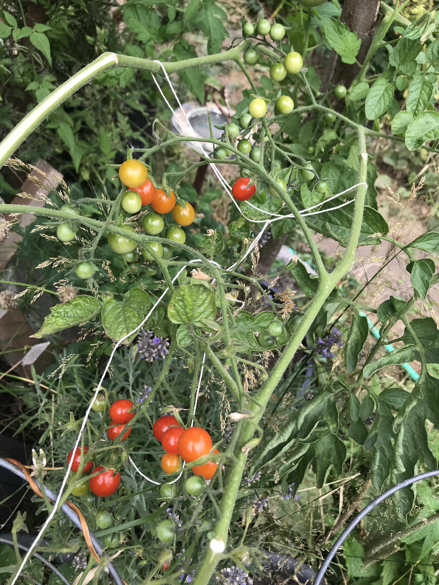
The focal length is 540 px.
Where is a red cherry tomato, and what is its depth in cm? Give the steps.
Position in the image: (194, 443)
Opposite edges: (181, 456), (206, 431)
Apparent size = sqrt((206 - 181)^2 + (456 - 431)^2) = 35 px
Physical size: about 2.4 cm
Depth = focal length * physical size / apparent size = 540 * 2.4 / 35 = 37.0 cm
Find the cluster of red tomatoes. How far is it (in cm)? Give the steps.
Position in the image: (101, 473)
Opposite edges: (81, 494), (126, 399)
Apparent size = sqrt((126 - 81)^2 + (494 - 399)^2) = 105 px
Physical size: about 8.6 cm
Depth = focal length * physical size / apparent size = 540 * 8.6 / 105 = 44.2 cm
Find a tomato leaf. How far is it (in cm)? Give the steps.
Position in the image: (69, 315)
Opposite edges: (30, 336), (99, 300)
Apparent size = sqrt((99 - 30)^2 + (336 - 300)^2) = 78 px
Physical size: about 6.2 cm
Depth = focal length * physical size / apparent size = 540 * 6.2 / 78 = 42.9 cm
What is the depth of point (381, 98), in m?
0.596
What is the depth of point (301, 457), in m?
0.560
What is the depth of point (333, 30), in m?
0.604
